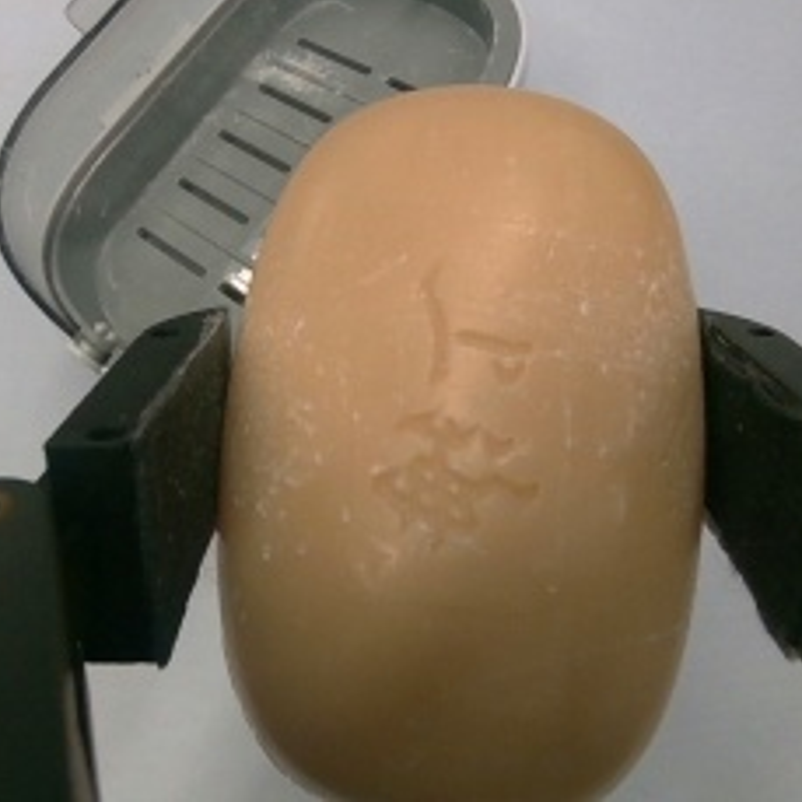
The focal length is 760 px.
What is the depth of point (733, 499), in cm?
9.2
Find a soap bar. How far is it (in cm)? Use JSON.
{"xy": [460, 460], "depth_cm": 7.9}
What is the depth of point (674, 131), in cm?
21.8
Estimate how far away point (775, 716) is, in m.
0.187
